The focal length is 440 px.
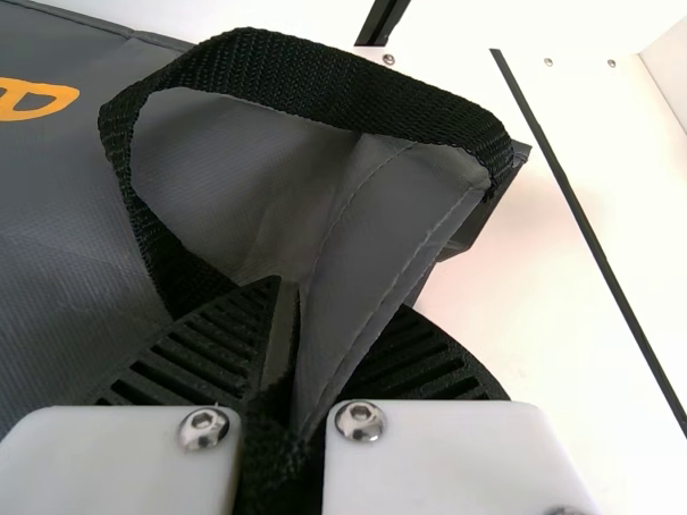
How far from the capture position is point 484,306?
0.411 metres

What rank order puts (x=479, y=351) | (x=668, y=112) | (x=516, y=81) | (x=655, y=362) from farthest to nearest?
1. (x=668, y=112)
2. (x=516, y=81)
3. (x=655, y=362)
4. (x=479, y=351)

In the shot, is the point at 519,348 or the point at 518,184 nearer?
the point at 519,348

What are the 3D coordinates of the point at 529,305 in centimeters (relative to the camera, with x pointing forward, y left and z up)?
(43.1, -18.1, -4.7)

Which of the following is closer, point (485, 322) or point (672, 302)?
point (485, 322)

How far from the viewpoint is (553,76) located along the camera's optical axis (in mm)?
586

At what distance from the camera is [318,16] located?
421mm

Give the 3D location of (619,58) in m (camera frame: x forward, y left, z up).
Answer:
(0.664, -0.418, 0.302)

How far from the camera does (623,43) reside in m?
0.651

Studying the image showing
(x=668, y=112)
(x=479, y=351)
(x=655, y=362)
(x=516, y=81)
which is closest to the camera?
(x=479, y=351)

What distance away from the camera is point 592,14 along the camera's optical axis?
1.828ft

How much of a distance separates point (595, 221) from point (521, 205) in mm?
105

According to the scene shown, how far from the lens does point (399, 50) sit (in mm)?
495

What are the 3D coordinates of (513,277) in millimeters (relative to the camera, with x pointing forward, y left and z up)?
(437, -167, -19)

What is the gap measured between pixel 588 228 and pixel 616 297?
0.082 meters

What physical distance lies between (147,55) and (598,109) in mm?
563

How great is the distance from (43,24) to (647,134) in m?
0.714

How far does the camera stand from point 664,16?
2.019 ft

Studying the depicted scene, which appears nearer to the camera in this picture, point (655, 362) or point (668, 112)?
point (655, 362)

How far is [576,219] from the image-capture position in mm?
500

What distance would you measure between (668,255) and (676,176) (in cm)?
14.3

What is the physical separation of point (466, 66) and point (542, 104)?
113 millimetres

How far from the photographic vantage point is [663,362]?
0.470 meters
